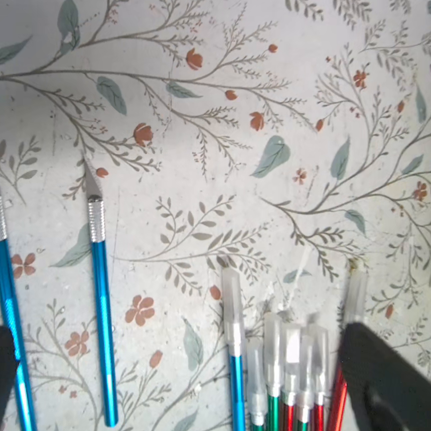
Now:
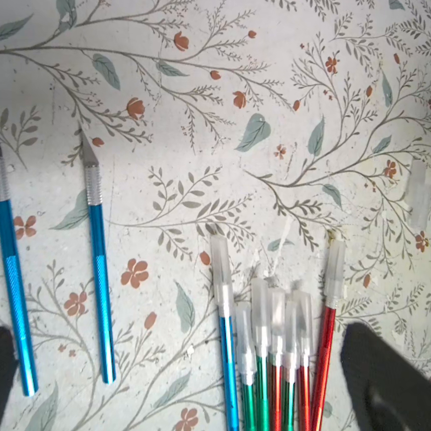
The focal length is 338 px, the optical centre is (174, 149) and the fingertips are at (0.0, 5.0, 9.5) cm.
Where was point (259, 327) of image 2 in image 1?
[272, 365]
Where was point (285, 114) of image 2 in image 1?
[306, 135]
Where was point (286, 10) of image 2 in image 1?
[312, 20]
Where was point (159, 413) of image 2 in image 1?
out of view
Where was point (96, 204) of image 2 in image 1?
[99, 241]
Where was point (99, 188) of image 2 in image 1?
[103, 222]
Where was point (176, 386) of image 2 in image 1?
[182, 425]
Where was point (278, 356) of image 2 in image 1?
[291, 396]
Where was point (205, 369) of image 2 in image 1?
[213, 407]
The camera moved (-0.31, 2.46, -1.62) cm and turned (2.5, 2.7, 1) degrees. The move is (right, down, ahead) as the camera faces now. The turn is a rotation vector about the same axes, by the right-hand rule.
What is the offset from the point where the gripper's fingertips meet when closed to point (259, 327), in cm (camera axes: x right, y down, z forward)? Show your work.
Same point in image 1: (272, 365)
Lens distortion: small
With the camera's turn undone = (272, 365) rotated by (-2.5, -2.7, -1) degrees = (261, 382)
Shift in y = 382 - 327 = 55 px
Pixels from centre = 382 - 149 = 233 px
Depth = (focal length × move down - pixels from centre × move ahead) / shift = (338 × 2.46 - 233 × (-1.62)) / 55 = (831.48 - (-377.46)) / 55 = 1208.94 / 55 = 22.0 cm
Right of the camera ≈ 5.5 cm
Down from the camera ≈ 10.9 cm
Offset = (right, down, depth) - fingertips = (5.5, 10.9, 22.0) - (0.0, 5.0, 9.5) = (5.5, 5.9, 12.5) cm
Would closing now pinch that exact spot? no
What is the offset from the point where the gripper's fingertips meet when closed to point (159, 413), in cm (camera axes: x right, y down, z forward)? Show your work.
Same point in image 1: out of view, so can't triangulate
Estimated depth ≈ 20.4 cm
Right of the camera ≈ -0.9 cm
Down from the camera ≈ 15.0 cm
Offset = (right, down, depth) - fingertips = (-0.9, 15.0, 20.4) - (0.0, 5.0, 9.5) = (-0.9, 10.0, 10.9) cm
Would closing now pinch that exact spot? no
